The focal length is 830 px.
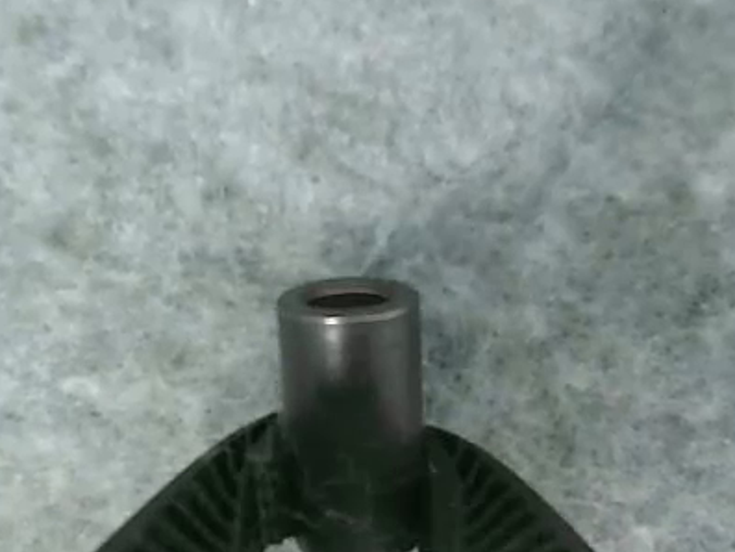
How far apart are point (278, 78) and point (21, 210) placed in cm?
4.1

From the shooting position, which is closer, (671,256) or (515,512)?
(515,512)

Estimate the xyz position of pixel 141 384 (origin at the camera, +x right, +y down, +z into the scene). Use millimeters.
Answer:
(-33, 16, 124)

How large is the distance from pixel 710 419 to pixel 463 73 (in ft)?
0.21

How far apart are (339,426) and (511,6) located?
0.06 meters

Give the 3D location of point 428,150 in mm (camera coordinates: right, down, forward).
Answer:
(9, -18, 120)

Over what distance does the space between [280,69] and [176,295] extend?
0.04 metres

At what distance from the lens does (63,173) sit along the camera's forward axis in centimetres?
12.0

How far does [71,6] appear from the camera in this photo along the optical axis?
0.386 ft

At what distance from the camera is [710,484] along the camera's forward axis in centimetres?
12.7

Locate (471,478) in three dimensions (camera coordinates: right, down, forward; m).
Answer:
(0.014, 0.027, 0.109)

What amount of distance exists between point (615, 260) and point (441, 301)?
0.087ft

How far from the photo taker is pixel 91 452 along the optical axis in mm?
126

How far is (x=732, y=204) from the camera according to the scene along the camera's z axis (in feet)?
0.40

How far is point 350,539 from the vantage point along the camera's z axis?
0.11m

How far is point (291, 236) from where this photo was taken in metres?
0.12

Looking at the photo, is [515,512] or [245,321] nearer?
[515,512]

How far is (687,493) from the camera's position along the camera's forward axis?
127 mm

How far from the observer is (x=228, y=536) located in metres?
0.10

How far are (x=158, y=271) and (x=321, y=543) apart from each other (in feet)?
0.15
